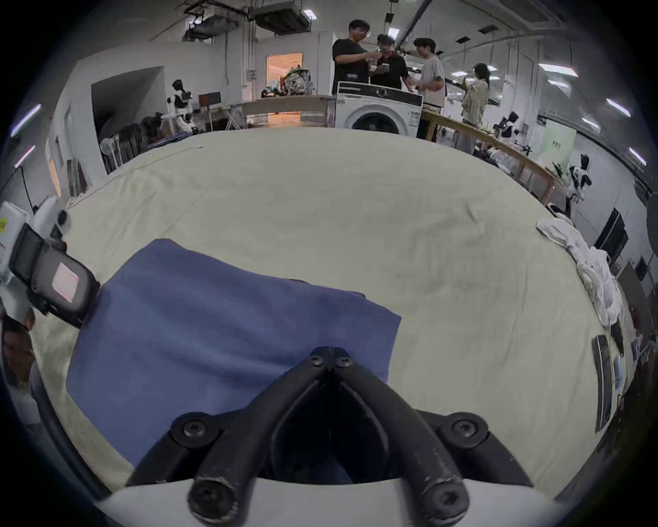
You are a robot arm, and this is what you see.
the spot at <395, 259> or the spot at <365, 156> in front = the spot at <395, 259>
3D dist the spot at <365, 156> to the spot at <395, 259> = 0.327 m
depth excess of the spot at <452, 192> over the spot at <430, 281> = 0.143 m
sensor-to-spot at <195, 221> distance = 0.210 m
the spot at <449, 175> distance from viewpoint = 0.382 m
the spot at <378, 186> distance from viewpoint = 0.288 m
